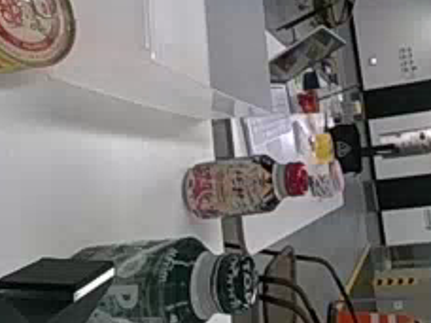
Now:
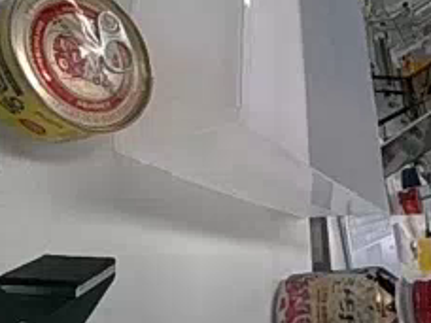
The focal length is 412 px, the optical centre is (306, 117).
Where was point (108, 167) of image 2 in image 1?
[45, 88]
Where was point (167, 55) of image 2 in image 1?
[85, 1]
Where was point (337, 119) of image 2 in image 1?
[233, 38]
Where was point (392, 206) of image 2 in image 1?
[291, 107]
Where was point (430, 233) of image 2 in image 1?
[328, 129]
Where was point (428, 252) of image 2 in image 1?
[324, 145]
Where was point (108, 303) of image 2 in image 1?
[60, 184]
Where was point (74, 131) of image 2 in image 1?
[22, 66]
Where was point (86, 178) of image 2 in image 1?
[30, 98]
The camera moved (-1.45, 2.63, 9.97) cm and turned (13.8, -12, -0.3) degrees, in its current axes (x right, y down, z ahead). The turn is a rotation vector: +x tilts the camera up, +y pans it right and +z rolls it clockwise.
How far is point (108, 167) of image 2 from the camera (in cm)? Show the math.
Match in image 1: (45, 88)
Lens distortion: small
With the camera's turn undone = (45, 88) rotated by (-13.8, 12, 0.3) degrees = (151, 185)
Shift in x = 151 - 108 = 43 px
Pixels from centre = 151 - 306 = -155 px
Depth = (focal length * move right - pixels from centre * move ahead) / shift = (412 * (-1.45) - (-155) * 9.97) / 43 = (-597.4 - (-1545.35)) / 43 = 947.95 / 43 = 22.0 cm
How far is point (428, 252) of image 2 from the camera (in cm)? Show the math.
Match in image 1: (324, 145)
Lens distortion: small
With the camera's turn undone = (324, 145) rotated by (-13.8, 12, 0.3) degrees = (416, 252)
Shift in x = 416 - 428 = -12 px
Pixels from centre = 416 - 306 = 110 px
Depth = (focal length * move right - pixels from centre * move ahead) / shift = (412 * (-1.45) - 110 * 9.97) / (-12) = (-597.4 - 1096.7) / (-12) = -1694.1 / (-12) = 141.2 cm
